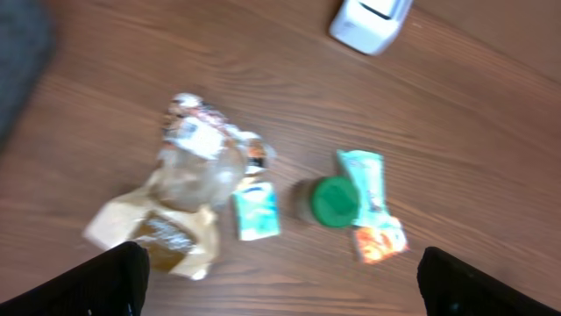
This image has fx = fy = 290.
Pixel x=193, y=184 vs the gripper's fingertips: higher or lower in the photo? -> Pixel x=193, y=184 is higher in the photo.
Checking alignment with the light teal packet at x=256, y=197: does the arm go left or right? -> Left, no doubt.
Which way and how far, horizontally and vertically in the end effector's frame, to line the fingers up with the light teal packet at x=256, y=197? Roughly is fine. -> Move 3 centimetres left and 15 centimetres down.
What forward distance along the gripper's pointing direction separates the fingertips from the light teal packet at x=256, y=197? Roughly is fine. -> Approximately 26 centimetres.
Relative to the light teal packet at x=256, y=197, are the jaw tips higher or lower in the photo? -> The jaw tips are lower in the photo.
